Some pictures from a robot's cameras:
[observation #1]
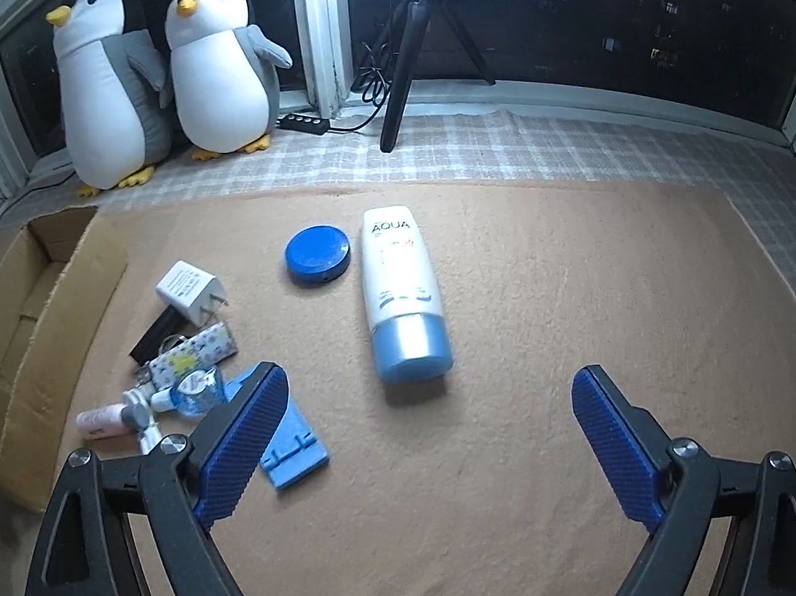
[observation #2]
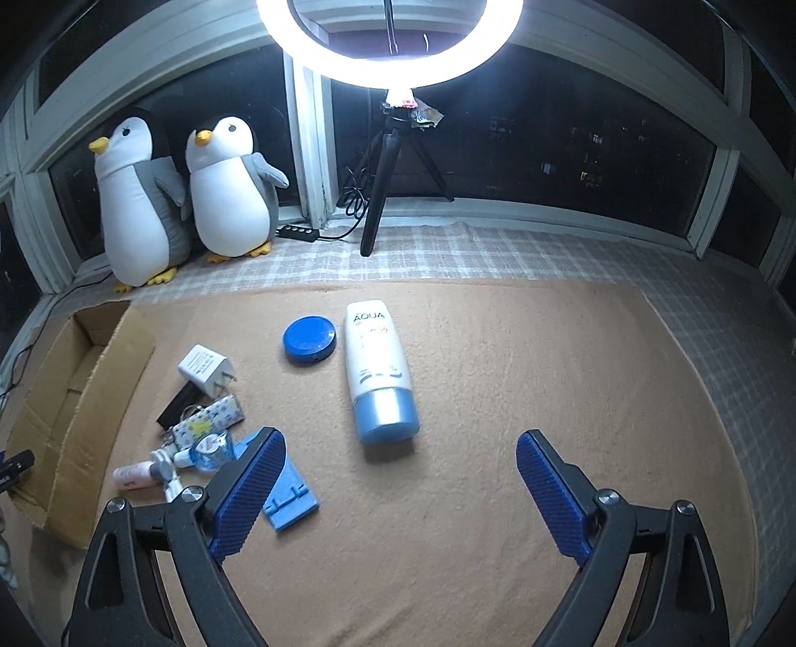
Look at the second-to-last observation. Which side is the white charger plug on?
left
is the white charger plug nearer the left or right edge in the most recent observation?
left
